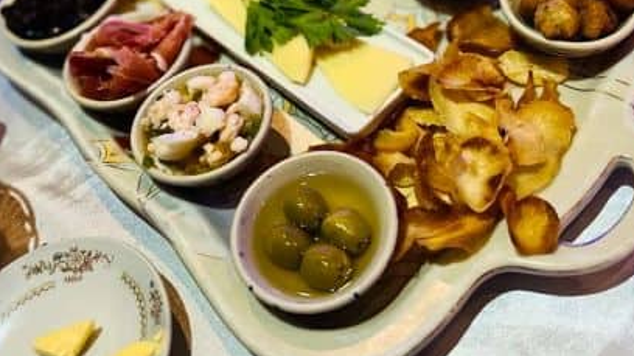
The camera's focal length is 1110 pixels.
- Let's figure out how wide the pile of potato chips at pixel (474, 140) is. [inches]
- Just about 4.8 inches.
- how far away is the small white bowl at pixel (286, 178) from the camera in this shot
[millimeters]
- Around 556 millimeters.
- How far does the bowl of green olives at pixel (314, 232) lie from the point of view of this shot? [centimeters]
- Maybe 54.1 centimeters.
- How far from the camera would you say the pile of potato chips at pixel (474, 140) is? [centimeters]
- That's 53.7 centimeters.
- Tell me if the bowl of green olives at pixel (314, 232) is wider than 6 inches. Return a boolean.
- false
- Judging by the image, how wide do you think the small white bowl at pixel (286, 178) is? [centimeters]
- Just about 8.3 centimeters.
